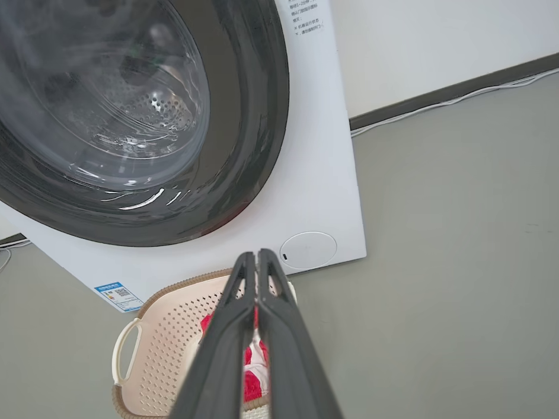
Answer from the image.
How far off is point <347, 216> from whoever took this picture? 58.1 centimeters
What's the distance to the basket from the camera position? 53.5 centimeters
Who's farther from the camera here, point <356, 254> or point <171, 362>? point <356, 254>
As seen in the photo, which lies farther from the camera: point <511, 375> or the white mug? not found
